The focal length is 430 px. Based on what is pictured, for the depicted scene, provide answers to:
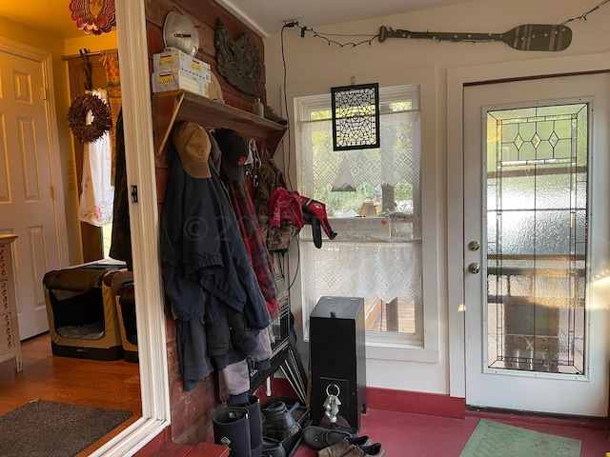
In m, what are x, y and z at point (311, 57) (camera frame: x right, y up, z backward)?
(0.04, 1.05, -2.66)

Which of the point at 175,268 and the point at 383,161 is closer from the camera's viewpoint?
the point at 175,268

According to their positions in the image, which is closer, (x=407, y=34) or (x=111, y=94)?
(x=407, y=34)

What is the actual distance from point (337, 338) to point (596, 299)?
1434 mm

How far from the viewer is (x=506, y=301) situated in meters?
2.52

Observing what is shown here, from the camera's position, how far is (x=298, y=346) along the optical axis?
112 inches

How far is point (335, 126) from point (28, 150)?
246cm

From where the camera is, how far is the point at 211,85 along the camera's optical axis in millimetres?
2086

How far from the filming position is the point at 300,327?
2.83 meters

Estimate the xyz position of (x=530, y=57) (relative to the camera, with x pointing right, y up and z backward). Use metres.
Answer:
(1.22, 0.92, -2.34)

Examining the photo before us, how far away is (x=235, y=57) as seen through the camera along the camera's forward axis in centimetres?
236

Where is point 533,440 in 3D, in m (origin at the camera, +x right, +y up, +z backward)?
(1.21, -1.12, -2.28)

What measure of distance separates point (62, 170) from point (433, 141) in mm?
3007

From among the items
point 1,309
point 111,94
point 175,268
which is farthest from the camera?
point 111,94

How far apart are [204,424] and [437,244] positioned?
1.58 metres

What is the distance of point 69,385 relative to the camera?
2.52 meters

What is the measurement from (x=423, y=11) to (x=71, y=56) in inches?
113

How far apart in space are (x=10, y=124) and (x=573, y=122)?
3788 mm

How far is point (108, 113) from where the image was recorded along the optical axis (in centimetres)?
322

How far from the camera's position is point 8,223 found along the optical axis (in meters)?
3.22

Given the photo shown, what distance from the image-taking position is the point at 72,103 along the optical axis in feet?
10.7

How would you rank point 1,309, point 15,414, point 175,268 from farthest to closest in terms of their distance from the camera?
point 1,309 → point 15,414 → point 175,268

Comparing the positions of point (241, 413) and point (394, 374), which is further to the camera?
point (394, 374)
